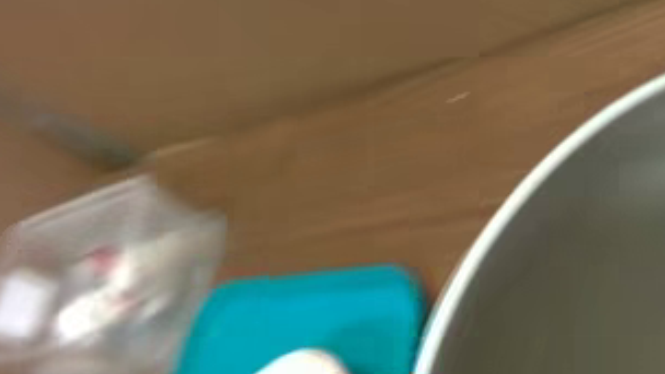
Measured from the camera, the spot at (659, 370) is 12 cm away.
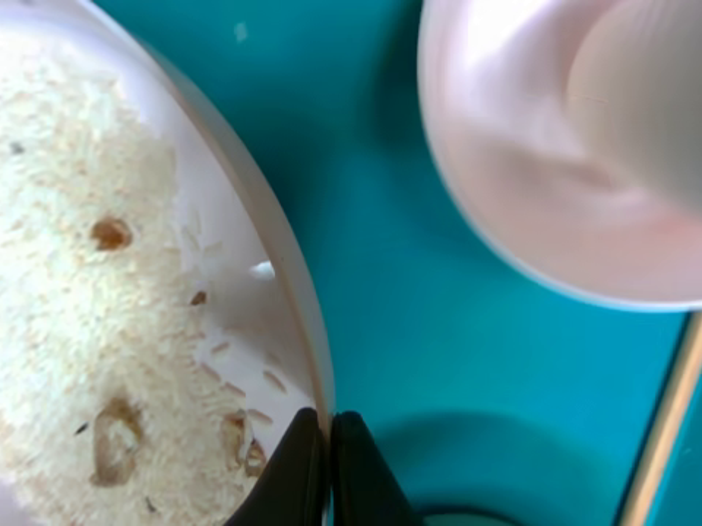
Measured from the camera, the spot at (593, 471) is 19 cm away.
